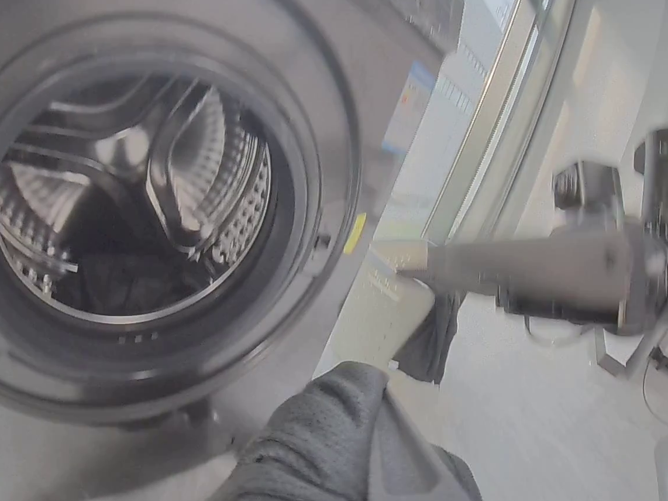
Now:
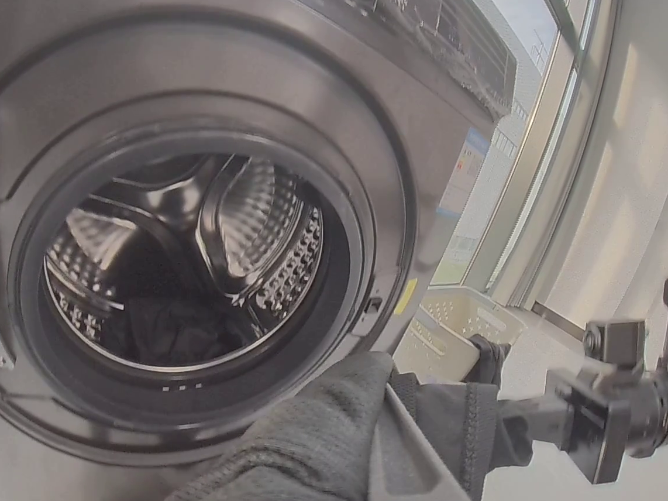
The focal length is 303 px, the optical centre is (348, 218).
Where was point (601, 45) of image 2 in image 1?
[563, 6]
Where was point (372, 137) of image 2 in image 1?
[313, 64]
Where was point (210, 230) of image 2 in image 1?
[161, 183]
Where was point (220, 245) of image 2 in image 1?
[172, 198]
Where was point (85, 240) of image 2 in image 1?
[37, 203]
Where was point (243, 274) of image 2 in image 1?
[197, 228]
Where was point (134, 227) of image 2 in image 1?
[85, 182]
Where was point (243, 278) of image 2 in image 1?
[198, 231]
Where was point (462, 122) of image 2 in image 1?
[406, 54]
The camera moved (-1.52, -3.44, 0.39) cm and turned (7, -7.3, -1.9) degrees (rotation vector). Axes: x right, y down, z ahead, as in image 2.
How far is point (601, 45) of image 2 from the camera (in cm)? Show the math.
Match in image 1: (563, 6)
Lens distortion: too large to triangulate
Depth ≈ 159.2 cm
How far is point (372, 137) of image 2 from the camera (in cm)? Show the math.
Match in image 1: (313, 64)
Lens distortion: too large to triangulate
Depth ≈ 26.8 cm
